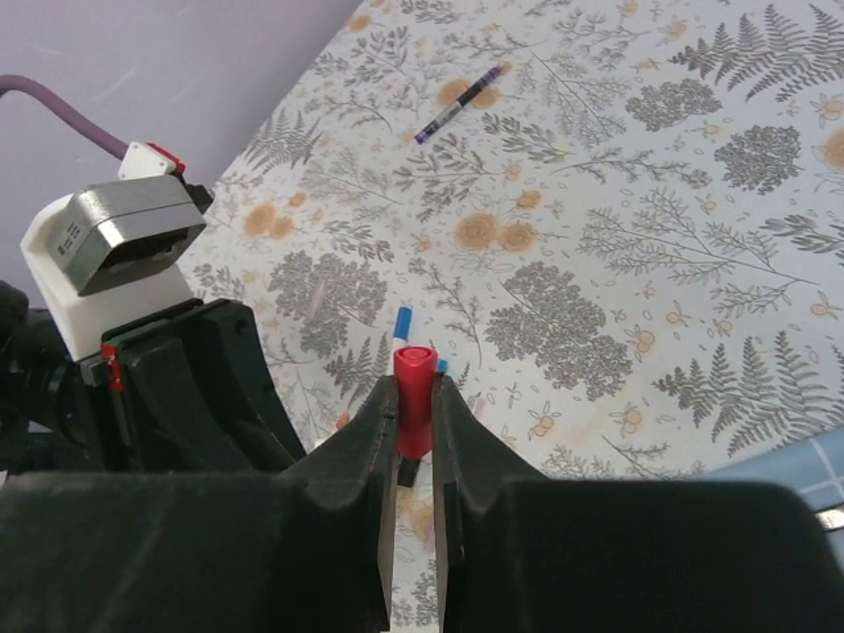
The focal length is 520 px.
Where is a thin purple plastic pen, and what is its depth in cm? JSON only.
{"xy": [464, 99], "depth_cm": 54.0}
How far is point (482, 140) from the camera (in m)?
0.515
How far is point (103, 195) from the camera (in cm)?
17.4
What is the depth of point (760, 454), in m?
0.324
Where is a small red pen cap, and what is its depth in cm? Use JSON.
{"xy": [414, 363], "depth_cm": 14.3}
